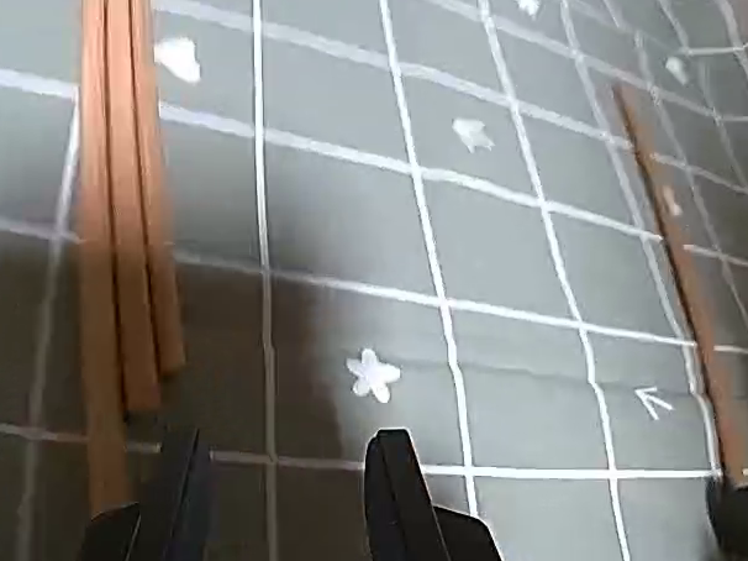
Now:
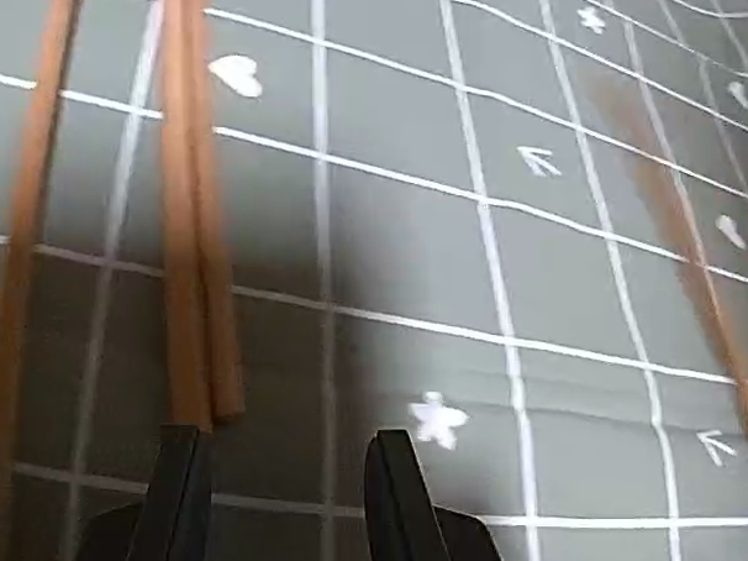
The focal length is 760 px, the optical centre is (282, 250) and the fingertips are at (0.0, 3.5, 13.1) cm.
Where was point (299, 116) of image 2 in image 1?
[240, 98]
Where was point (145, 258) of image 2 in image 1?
[94, 231]
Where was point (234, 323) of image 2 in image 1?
[176, 288]
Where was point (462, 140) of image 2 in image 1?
[397, 117]
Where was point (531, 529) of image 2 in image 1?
[469, 478]
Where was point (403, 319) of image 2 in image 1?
[340, 283]
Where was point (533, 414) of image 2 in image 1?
[468, 371]
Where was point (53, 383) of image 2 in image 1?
[11, 347]
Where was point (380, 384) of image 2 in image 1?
[321, 345]
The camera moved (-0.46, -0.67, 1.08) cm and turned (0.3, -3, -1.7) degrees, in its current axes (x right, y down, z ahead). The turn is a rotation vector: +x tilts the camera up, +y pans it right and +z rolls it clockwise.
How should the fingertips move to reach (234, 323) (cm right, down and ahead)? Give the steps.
Match in image 1: (176, 288)
Lens distortion: small
With the camera's turn undone = (176, 288) rotated by (-0.3, 3, 1.7) degrees = (215, 289)
Parallax in y = 289 - 323 = -34 px
Pixels from centre = 289 - 250 = 39 px
Depth = (focal length × move down - pixels from centre × move ahead) / parallax = (760 × (-0.67) - 39 × 1.08) / (-34) = (-509.2 - 42.12) / (-34) = -551.32 / (-34) = 16.2 cm
Right of the camera = (x - centre x) × depth / focal length = (234 - 282) × 16.2 / 760 = -1.0 cm
Down from the camera = (y - centre y) × depth / focal length = (323 - 250) × 16.2 / 760 = 1.6 cm
Offset = (right, down, depth) - fingertips = (-1.0, 1.6, 16.2) - (0.0, 3.5, 13.1) = (-1.0, -1.9, 3.1) cm
Would closing now pinch that exact spot? no
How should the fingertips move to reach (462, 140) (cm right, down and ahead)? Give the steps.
Match in image 1: (397, 117)
Lens distortion: too large to triangulate
Estimated depth ≈ 22.6 cm
Right of the camera ≈ 5.5 cm
Down from the camera ≈ -3.4 cm
Offset = (right, down, depth) - fingertips = (5.5, -3.4, 22.6) - (0.0, 3.5, 13.1) = (5.5, -6.9, 9.5) cm
Would closing now pinch that exact spot? no
